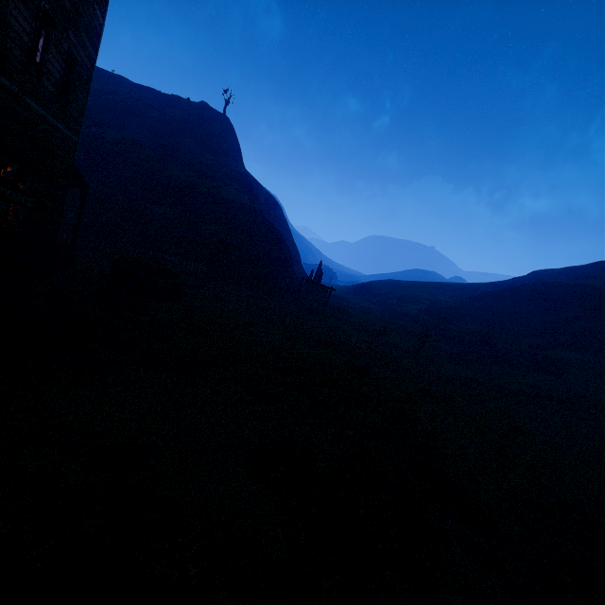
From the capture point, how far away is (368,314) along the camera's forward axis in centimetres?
3484

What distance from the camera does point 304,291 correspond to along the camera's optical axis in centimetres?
2475

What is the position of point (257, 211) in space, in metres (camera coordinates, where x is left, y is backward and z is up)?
(4.55, -30.66, 9.24)

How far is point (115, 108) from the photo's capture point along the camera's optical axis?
36.4 meters

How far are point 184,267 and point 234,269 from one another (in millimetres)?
3804

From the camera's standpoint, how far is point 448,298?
1902 inches

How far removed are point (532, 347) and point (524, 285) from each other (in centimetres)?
1303

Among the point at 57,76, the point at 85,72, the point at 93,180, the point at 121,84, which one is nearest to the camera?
the point at 57,76

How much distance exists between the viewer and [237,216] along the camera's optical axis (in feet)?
91.3

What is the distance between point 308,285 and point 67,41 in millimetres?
18558

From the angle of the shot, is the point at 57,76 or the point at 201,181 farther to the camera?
the point at 201,181

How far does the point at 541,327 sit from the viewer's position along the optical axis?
30062 mm

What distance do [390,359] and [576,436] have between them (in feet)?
24.4

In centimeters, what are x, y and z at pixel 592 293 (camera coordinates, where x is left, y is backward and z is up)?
(-2793, -2916, 87)

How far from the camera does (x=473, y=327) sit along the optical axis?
31672 millimetres

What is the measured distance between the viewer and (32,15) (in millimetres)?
6770

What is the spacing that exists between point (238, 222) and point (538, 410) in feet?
81.5

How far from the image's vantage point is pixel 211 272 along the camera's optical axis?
2019cm

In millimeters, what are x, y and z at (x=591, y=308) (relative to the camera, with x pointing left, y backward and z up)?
(-26746, -28016, -569)

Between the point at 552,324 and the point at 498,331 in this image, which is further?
the point at 498,331

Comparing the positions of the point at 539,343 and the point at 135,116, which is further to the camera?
the point at 135,116

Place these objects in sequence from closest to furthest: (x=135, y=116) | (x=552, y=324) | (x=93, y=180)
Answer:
1. (x=93, y=180)
2. (x=552, y=324)
3. (x=135, y=116)

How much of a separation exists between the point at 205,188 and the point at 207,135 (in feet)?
63.2
